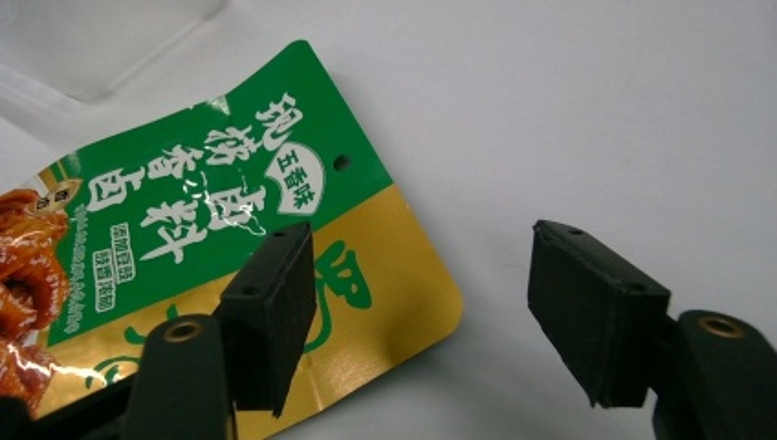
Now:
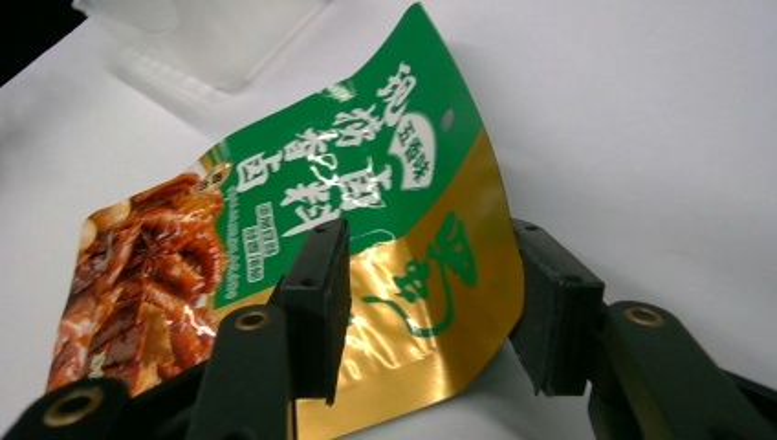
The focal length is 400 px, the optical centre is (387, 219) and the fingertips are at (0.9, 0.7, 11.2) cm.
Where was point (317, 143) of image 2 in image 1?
[186, 161]
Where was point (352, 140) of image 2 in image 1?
[224, 158]
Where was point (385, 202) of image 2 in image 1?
[260, 224]
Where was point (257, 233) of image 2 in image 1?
[109, 257]
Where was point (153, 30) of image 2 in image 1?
out of view
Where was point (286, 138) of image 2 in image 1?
[151, 154]
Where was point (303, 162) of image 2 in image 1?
[169, 180]
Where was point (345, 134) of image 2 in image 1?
[216, 152]
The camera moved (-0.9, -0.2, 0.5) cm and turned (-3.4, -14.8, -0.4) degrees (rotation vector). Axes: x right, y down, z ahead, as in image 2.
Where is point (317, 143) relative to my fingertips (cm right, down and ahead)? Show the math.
Same point in image 1: (186, 161)
Lens distortion: small, but the point shifts too little to triangulate reliably
Depth by eye ≈ 18.9 cm
Right of the camera = (x - centre x) * depth / focal length = (317 - 387) * 18.9 / 400 = -3.3 cm
Down from the camera = (y - centre y) * depth / focal length = (143 - 219) * 18.9 / 400 = -3.6 cm
Offset = (right, down, depth) - fingertips = (-3.3, -3.6, 18.9) - (0.9, 0.7, 11.2) = (-4.2, -4.3, 7.7) cm
Between the fingers? no
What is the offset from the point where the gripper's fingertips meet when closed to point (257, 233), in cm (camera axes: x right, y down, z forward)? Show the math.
Same point in image 1: (109, 257)
Lens distortion: small, but the point shifts too little to triangulate reliably
Depth by eye ≈ 17.2 cm
Right of the camera = (x - centre x) * depth / focal length = (257 - 387) * 17.2 / 400 = -5.6 cm
Down from the camera = (y - centre y) * depth / focal length = (233 - 219) * 17.2 / 400 = 0.6 cm
Offset = (right, down, depth) - fingertips = (-5.6, 0.6, 17.2) - (0.9, 0.7, 11.2) = (-6.5, -0.1, 6.0) cm
Between the fingers? no
